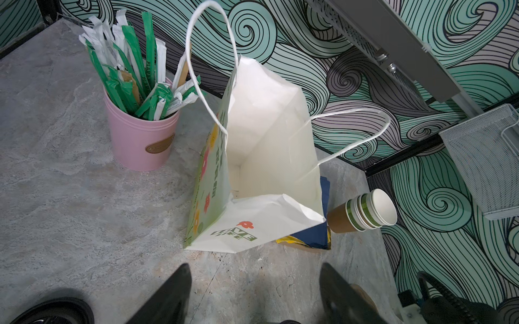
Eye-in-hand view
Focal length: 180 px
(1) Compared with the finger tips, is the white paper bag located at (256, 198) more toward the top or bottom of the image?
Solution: Top
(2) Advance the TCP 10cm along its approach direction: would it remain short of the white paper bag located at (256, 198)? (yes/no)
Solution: No
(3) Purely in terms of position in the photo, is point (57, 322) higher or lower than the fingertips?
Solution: Lower
